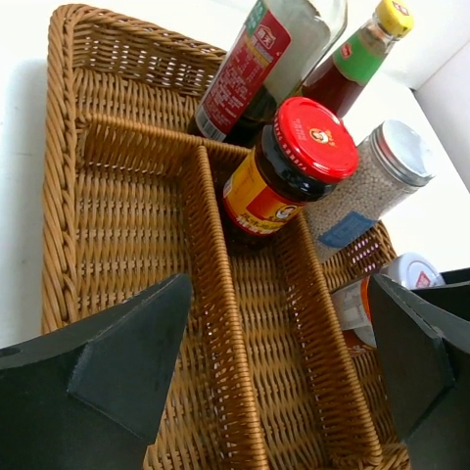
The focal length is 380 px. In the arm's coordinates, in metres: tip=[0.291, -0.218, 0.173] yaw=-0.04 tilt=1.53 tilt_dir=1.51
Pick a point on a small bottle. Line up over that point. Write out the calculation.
Small bottle: at (337, 82)
Where the gripper would land: (155, 380)
Offset right in the picture: about 0.074 m
Offset up in the picture: about 0.245 m
Picture right, in the arm's axes = (cos(yaw), sin(yaw)) = (cos(-0.04), sin(-0.04)) = (0.999, -0.040)
Picture up, in the arm's axes = (-sin(yaw), cos(yaw)) = (0.040, 0.999)
Move = offset right * picture right + offset up * picture up = 0.074 * (0.999, -0.040) + 0.245 * (0.040, 0.999) = (0.084, 0.242) m
Goal = tip + move = (0.291, -0.218) + (0.084, 0.242) = (0.375, 0.024) m
Length of the move = sqrt(0.084^2 + 0.242^2) = 0.256 m
Already lined up (within 0.02 m)? 0.256 >= 0.02, so no
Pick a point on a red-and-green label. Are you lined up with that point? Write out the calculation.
Red-and-green label: at (356, 63)
Where the gripper would land: (155, 380)
Offset right in the picture: about 0.075 m
Offset up in the picture: about 0.243 m
Picture right, in the arm's axes = (cos(yaw), sin(yaw)) = (cos(-0.04), sin(-0.04)) = (0.999, -0.040)
Picture up, in the arm's axes = (-sin(yaw), cos(yaw)) = (0.040, 0.999)
Move = offset right * picture right + offset up * picture up = 0.075 * (0.999, -0.040) + 0.243 * (0.040, 0.999) = (0.085, 0.240) m
Goal = tip + move = (0.291, -0.218) + (0.085, 0.240) = (0.376, 0.022) m
Length of the move = sqrt(0.085^2 + 0.240^2) = 0.255 m
Lined up (within 0.02 m)? 0.255 >= 0.02, so no
